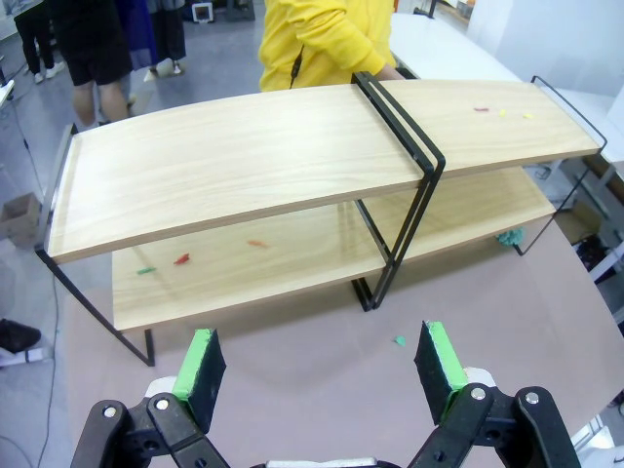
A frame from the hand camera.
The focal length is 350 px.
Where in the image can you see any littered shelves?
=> (254, 156)
